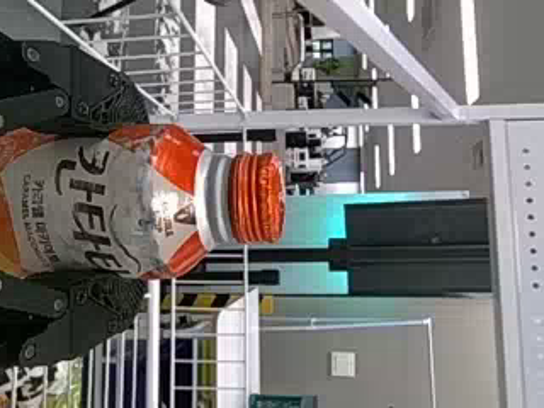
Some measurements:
depth of the surface at (379, 381)
Give it in meters. Reply in plain English.
Answer:
I'd say 1.87 m.
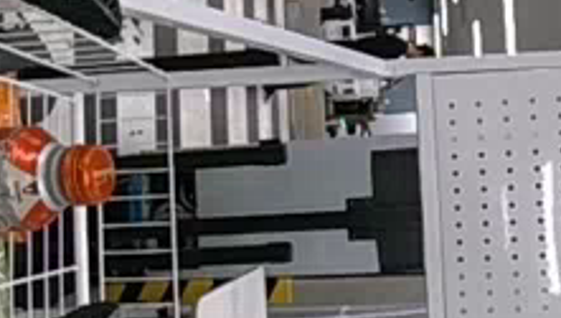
depth of the surface at (265, 151)
Give it in meters. Reply in plain English.
Answer:
I'd say 1.06 m.
